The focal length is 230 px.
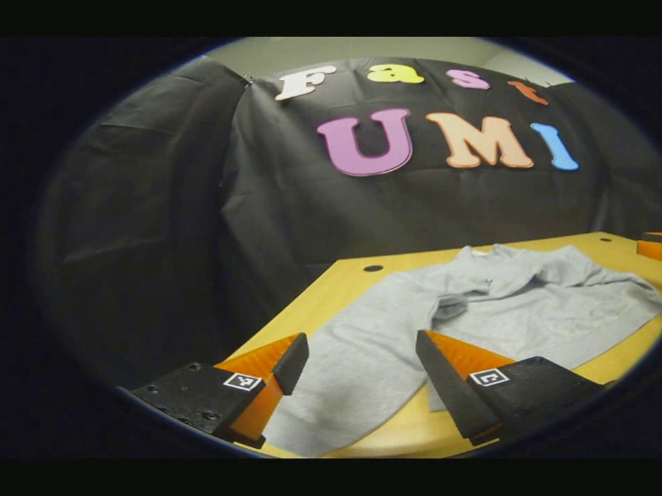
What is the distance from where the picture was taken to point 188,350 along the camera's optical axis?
486mm

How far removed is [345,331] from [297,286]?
0.517 m

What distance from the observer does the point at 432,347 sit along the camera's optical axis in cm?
10.5

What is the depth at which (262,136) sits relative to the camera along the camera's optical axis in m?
0.678

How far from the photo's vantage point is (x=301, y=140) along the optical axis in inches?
25.74

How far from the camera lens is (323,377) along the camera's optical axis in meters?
0.191

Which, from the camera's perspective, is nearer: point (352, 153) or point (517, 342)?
point (517, 342)

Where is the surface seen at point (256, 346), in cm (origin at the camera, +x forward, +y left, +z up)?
(28.7, 11.6, -16.4)

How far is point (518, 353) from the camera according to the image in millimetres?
127

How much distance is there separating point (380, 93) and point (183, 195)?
716 mm

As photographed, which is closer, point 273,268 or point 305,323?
point 305,323

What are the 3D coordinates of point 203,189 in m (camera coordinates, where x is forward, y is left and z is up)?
(0.613, 0.424, 0.214)

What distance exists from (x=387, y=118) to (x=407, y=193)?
0.291 metres

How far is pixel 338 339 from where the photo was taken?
26.2 cm

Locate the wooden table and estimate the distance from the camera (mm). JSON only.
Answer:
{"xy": [347, 275], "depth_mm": 565}

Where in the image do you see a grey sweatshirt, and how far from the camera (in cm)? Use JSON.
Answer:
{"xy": [526, 303], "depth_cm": 19.7}

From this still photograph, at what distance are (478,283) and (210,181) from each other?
2.641ft

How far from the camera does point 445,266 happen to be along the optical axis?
437mm

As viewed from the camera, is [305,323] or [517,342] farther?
[305,323]
